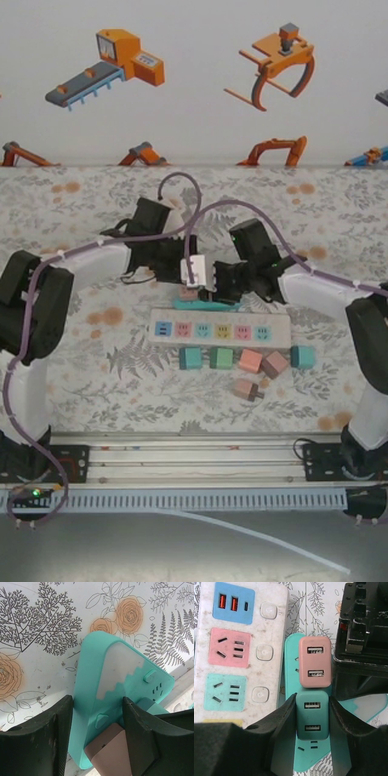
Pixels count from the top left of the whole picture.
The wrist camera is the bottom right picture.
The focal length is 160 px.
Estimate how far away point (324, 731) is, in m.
0.123
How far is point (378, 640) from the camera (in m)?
0.089
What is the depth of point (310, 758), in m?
0.171
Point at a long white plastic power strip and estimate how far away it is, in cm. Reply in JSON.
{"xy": [276, 631], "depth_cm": 16.0}
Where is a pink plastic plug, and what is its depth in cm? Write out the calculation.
Pixel: (315, 662)
Endpoints: (315, 636), (315, 687)
Apparent size = 687 - 636 = 51 px
Physical size ≈ 3.9 cm
Depth = focal length * physical size / apparent size = 160 * 3.9 / 51 = 12.2 cm
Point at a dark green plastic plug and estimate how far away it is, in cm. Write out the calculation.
Pixel: (312, 721)
Endpoints: (312, 690), (312, 740)
Apparent size = 740 - 690 = 50 px
Physical size ≈ 3.9 cm
Depth = focal length * physical size / apparent size = 160 * 3.9 / 50 = 12.5 cm
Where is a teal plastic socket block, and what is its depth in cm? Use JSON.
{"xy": [291, 659], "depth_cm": 16.6}
